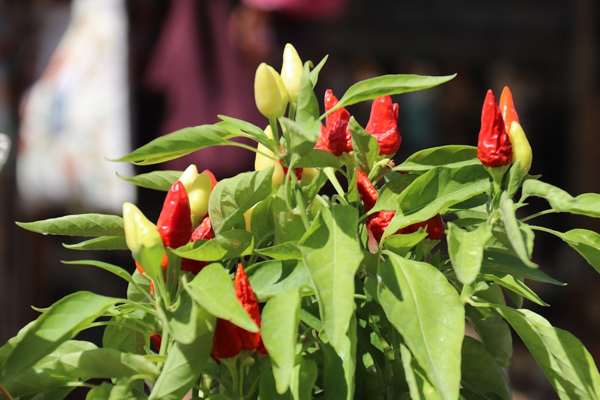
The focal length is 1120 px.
From the camera, how far is the green stem seen at column 335, row 182 (cm)? Reply in plain English. Around 48.2 cm.
is the pointed green leaf seen at column 333, row 267 further away than 100 cm from cam
Write 1 for yes and 0 for no. 0
Is the spot at column 344, row 250 less than 18 cm from the camera? Write 1 for yes and 0 for no. 0
Guess how far the spot at column 380, row 130 is from the lens. (in cm) Reply in plain English. Roughly 48.7 cm.
Estimate the real-world distance between the spot at column 512, row 137 and the pointed green leaf seen at column 333, row 267. (in cm) Reply in plain English. I'd say 10.0 cm.
Judging from the image, how far is the spot at column 380, row 130 from the green stem seen at column 335, row 182 (cm)? Reply in plain English. Estimated: 3.1 cm.
